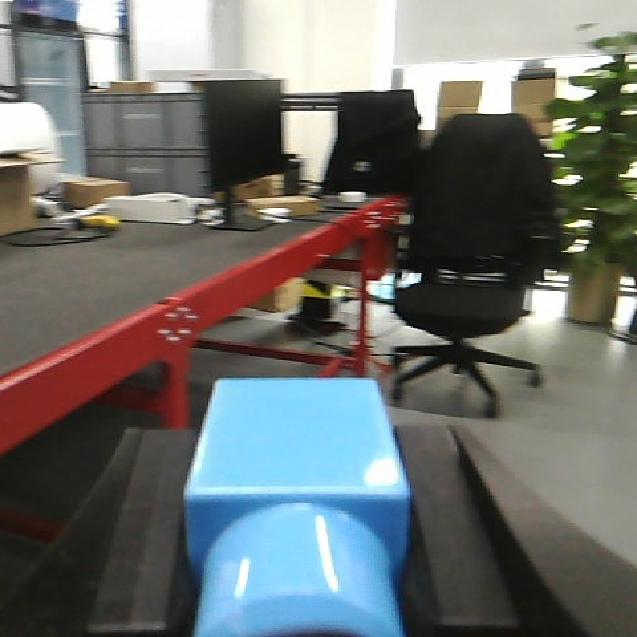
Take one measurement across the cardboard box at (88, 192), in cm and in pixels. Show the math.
Actual size ≈ 25.0 cm
Opposite edges: (64, 196), (129, 186)
Size in pixels = sqrt((129 - 64)^2 + (196 - 186)^2) = 66 px
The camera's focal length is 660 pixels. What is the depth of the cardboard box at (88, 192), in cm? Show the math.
Depth = focal length * actual size / size in pixels = 660 * 25.0 / 66 = 250.0 cm
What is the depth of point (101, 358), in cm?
116.2
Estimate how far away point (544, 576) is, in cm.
7.2
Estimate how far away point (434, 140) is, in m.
2.79
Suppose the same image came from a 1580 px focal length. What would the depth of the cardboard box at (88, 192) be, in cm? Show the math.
Depth = focal length * actual size / size in pixels = 1580 * 25.0 / 66 = 598.5 cm
